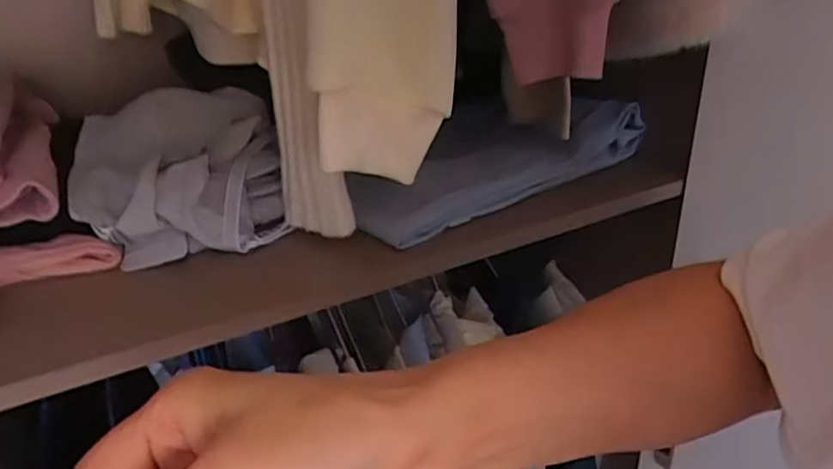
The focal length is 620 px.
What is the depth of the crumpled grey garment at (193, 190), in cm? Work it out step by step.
Edges: (67, 183), (281, 181)
Physical span ≈ 19.9 cm
Apparent span = √((281 - 67)² + (183 - 181)²) = 214 px
Distance from the camera = focal length · physical span / apparent span = 620 · 19.9 / 214 = 57.7 cm
